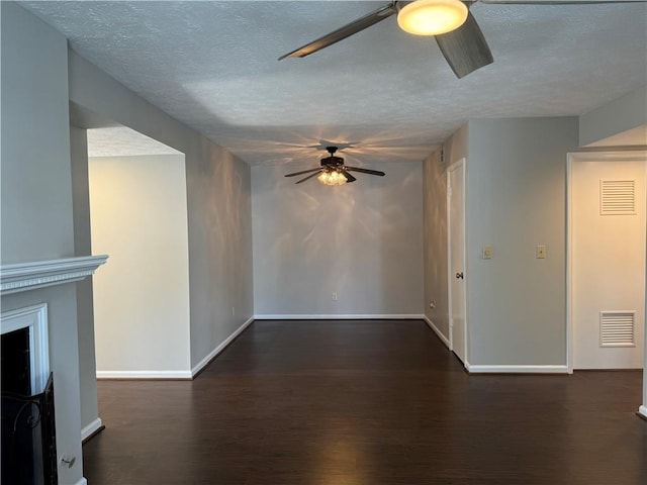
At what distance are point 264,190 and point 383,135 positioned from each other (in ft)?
8.69

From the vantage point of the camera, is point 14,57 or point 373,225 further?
point 373,225

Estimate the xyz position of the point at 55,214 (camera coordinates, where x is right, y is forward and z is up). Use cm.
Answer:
(-131, 199, 14)

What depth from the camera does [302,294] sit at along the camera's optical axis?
6.46m

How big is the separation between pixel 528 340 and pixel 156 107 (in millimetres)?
3868

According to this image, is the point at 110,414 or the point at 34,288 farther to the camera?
the point at 110,414

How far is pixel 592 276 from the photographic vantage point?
394 centimetres

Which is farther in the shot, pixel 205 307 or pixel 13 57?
pixel 205 307

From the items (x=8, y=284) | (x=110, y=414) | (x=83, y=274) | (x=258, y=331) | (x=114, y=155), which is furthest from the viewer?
(x=258, y=331)

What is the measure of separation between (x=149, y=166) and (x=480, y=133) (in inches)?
123

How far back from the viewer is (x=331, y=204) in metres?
6.34

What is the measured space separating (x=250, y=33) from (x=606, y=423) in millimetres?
3443

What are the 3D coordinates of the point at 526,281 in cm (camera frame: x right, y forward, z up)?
(191, 385, -37)

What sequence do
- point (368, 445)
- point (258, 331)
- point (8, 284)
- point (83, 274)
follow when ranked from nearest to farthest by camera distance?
point (8, 284) → point (83, 274) → point (368, 445) → point (258, 331)

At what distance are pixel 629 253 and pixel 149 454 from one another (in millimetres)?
4459

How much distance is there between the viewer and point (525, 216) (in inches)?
151

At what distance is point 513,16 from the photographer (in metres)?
1.89

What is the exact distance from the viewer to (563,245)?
3.82 meters

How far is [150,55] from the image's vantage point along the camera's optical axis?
2.26 metres

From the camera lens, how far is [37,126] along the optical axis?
6.14 feet

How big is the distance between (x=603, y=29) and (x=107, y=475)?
364 cm

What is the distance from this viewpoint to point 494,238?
12.7 feet

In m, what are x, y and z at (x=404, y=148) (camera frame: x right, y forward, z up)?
(1.00, 5.02, 1.16)
